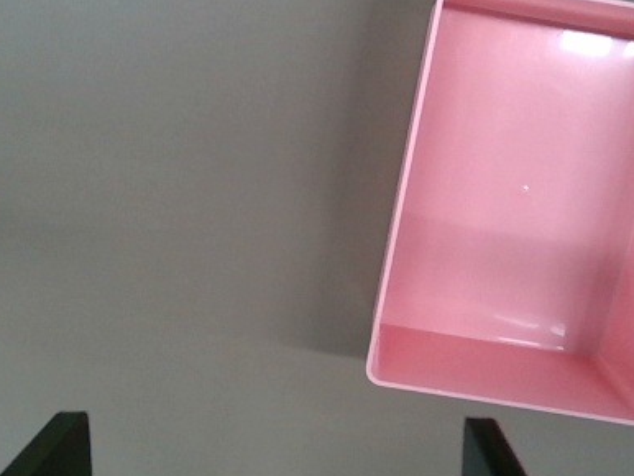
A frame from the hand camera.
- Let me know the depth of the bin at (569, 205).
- around 57.1 cm
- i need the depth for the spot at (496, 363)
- around 57.2 cm
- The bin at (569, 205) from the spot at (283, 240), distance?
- around 26.2 cm
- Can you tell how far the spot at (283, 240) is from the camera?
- around 59.4 cm
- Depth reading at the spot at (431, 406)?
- around 63.6 cm
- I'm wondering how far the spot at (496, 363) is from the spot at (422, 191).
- around 16.7 cm
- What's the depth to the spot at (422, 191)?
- around 57.3 cm
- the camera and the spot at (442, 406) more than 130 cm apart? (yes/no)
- no
